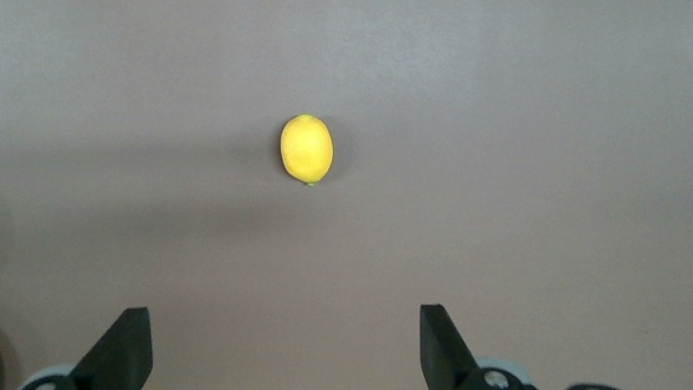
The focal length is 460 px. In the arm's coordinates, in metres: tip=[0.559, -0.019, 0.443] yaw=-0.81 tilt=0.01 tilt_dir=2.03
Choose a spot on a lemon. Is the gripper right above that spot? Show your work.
Lemon: at (305, 142)
Going straight down, the gripper lands at: (307, 160)
Error right in the picture ≈ -0.003 m
Error up in the picture ≈ 0.020 m
Picture right, in the arm's axes = (cos(yaw), sin(yaw)) = (cos(-0.81), sin(-0.81)) = (0.689, -0.724)
Picture up, in the arm's axes = (-sin(yaw), cos(yaw)) = (0.724, 0.689)
Move = error right × picture right + error up × picture up = -0.003 × (0.689, -0.724) + 0.020 × (0.724, 0.689) = (0.012, 0.016) m
Target = tip + move = (0.559, -0.019) + (0.012, 0.016) = (0.571, -0.003) m
Length of the move = √(0.012² + 0.016²) = 0.02000 m
Lined up (within 0.02 m)? 0.02000 ≥ 0.02, so no
